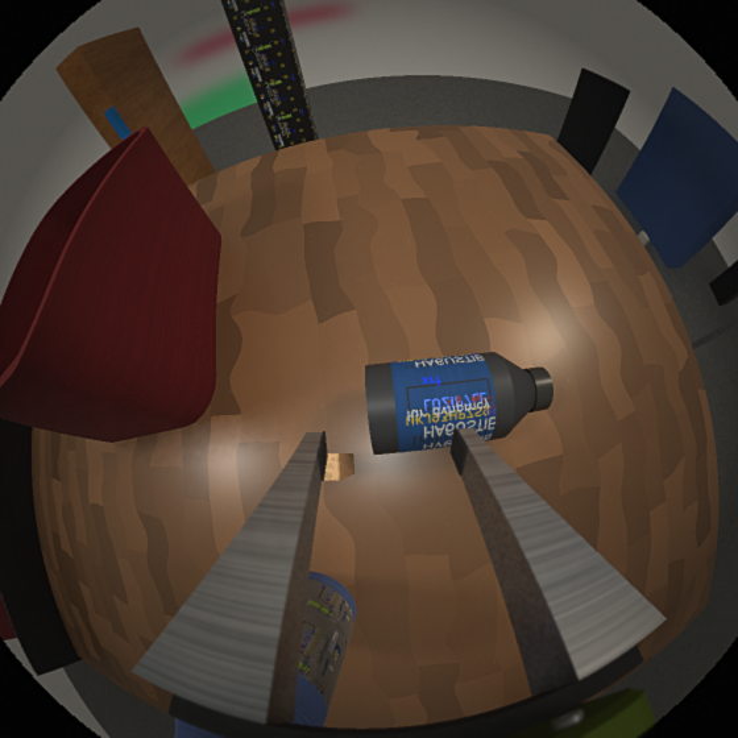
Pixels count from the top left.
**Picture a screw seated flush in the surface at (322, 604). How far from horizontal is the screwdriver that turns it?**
0°

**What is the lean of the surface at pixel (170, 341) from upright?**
0°

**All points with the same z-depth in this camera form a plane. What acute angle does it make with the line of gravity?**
72°

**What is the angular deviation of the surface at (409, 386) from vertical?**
78°

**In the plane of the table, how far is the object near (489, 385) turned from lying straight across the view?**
5°

